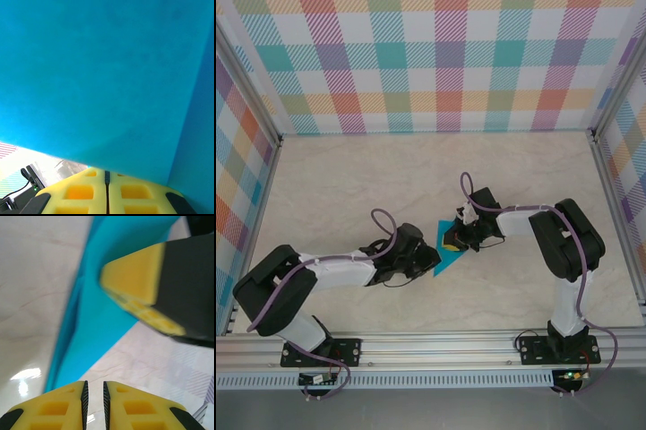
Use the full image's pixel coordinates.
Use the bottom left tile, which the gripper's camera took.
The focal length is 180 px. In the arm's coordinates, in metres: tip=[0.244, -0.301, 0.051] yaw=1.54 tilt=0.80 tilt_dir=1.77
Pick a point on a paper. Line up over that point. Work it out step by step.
Paper: at (100, 314)
Going straight down, the gripper lands at: (59, 367)
Offset right in the picture ≈ 0.037 m
Offset up in the picture ≈ 0.030 m
Picture right, in the arm's axes = (cos(yaw), sin(yaw)) = (cos(1.54), sin(1.54)) = (0.031, 1.000)
Picture up, in the arm's axes = (-sin(yaw), cos(yaw)) = (-1.000, 0.031)
Move = offset right × picture right + offset up × picture up = 0.037 × (0.031, 1.000) + 0.030 × (-1.000, 0.031) = (-0.029, 0.038) m
Target = tip + move = (0.244, -0.301) + (-0.029, 0.038) = (0.215, -0.263) m
Distance to move = √((-0.029)² + 0.038²) = 0.048 m
Lined up to begin with (within 0.02 m)? 0.048 ≥ 0.02, so no
